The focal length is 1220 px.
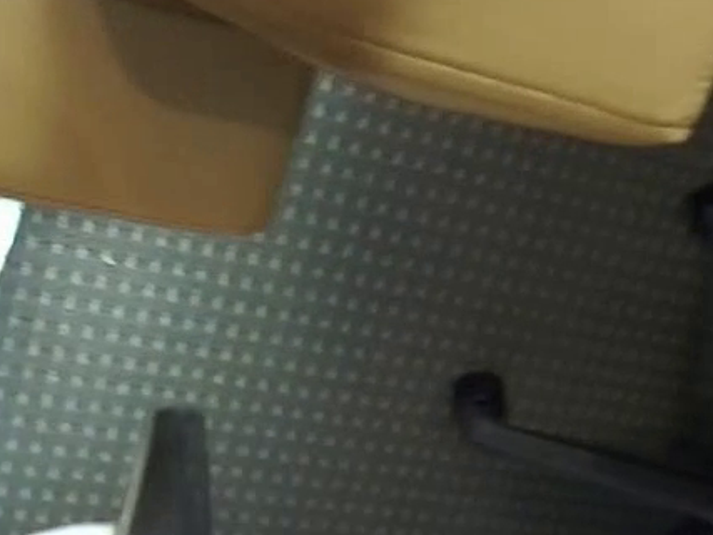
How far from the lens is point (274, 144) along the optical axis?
0.52 m

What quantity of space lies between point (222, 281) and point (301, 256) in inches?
3.41

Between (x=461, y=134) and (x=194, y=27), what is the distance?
82.9 centimetres

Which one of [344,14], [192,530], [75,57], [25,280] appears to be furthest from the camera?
[25,280]

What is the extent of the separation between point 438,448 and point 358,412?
4.54 inches

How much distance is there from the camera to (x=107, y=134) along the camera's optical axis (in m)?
0.49

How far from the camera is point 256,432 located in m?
1.32

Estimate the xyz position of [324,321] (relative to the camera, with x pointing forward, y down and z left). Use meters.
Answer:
(1.310, 0.059, 0.035)

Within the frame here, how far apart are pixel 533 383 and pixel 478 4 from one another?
1.09 m

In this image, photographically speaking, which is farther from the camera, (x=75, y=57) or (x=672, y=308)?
(x=672, y=308)

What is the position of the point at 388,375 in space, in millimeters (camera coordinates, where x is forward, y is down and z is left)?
(1357, 121, -34)

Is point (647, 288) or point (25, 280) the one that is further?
point (647, 288)

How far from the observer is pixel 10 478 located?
123.8 cm

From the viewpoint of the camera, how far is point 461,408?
54.08 inches

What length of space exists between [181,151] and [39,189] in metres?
0.06

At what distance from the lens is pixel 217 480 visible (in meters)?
1.32

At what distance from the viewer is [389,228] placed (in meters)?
1.30

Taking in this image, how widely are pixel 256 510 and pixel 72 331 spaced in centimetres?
30.4

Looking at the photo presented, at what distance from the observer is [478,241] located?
1.35 meters

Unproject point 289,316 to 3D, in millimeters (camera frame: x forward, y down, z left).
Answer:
(1294, 53, 72)

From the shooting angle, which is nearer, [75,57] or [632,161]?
[75,57]

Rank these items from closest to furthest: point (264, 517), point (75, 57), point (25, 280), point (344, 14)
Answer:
point (344, 14)
point (75, 57)
point (25, 280)
point (264, 517)

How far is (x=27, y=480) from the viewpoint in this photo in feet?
4.09
